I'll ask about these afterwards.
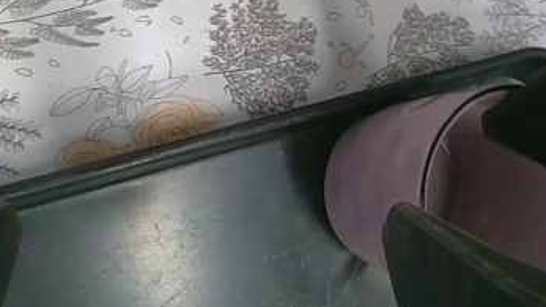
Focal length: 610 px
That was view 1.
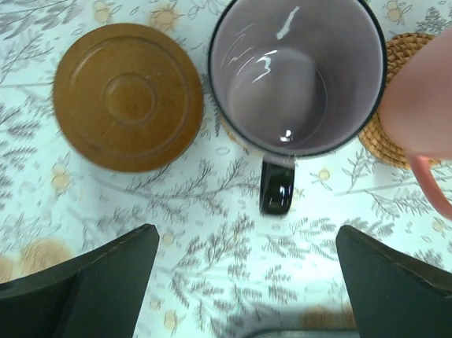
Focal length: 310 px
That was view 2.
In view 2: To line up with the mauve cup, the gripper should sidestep right.
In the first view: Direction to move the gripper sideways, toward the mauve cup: right.
